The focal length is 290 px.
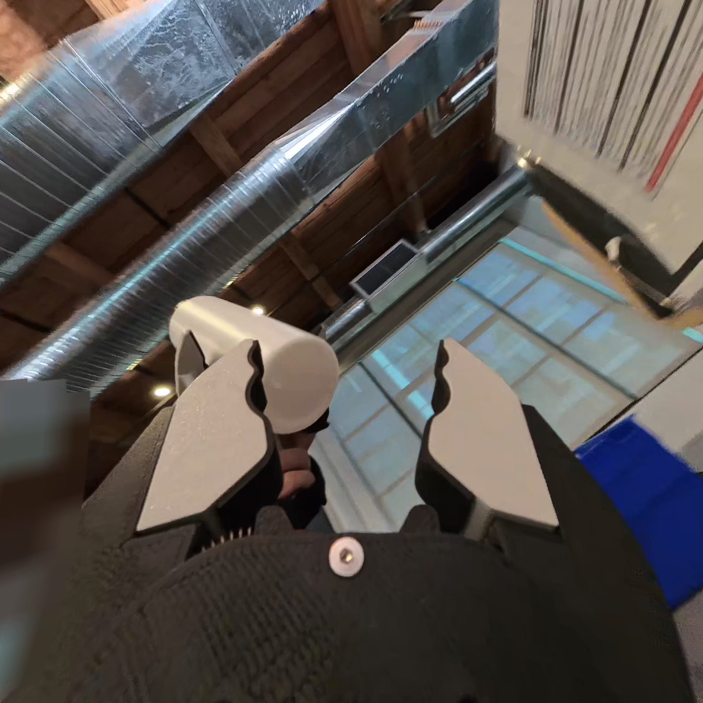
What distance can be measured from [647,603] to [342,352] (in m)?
3.54

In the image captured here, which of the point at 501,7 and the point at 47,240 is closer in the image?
the point at 501,7

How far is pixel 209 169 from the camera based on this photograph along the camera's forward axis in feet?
7.07

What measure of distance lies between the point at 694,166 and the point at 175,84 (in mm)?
1923

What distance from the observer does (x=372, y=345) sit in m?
3.51

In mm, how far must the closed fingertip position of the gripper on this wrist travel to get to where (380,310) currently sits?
2860

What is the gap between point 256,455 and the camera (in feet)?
0.24

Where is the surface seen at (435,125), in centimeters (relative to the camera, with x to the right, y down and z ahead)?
(66.3, -177.4, 231.8)

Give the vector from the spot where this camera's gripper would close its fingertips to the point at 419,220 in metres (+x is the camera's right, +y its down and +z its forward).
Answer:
(0.711, -1.373, 2.954)

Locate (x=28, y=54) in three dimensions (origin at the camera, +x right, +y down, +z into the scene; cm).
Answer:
(-161.5, -148.6, 147.4)

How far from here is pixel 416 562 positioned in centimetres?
4.9

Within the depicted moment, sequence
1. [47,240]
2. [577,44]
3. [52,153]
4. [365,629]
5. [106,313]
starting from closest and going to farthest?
1. [365,629]
2. [577,44]
3. [52,153]
4. [47,240]
5. [106,313]

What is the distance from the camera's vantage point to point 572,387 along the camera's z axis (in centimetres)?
262.0

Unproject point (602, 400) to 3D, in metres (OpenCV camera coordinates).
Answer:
(2.125, 0.410, 2.494)

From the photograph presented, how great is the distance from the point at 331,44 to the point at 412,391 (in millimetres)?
2922

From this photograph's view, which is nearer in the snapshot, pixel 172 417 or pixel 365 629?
pixel 365 629

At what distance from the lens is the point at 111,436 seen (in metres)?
2.78

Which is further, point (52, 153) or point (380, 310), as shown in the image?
point (380, 310)

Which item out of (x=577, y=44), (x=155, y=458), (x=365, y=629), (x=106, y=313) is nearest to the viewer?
(x=365, y=629)

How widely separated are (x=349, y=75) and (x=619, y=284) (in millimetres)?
2836

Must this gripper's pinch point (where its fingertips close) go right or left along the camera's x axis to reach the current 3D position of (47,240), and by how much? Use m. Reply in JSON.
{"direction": "left", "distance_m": 1.533}

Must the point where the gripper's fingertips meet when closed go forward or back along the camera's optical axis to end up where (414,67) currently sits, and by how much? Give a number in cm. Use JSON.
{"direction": "forward", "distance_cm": 164.4}

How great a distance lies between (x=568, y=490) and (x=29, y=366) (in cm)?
259.4

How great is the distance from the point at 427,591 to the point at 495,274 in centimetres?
386.2

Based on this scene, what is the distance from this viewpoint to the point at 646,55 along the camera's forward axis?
7.78 inches

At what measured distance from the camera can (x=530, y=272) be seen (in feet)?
10.66

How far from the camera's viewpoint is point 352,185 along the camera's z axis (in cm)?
279.6
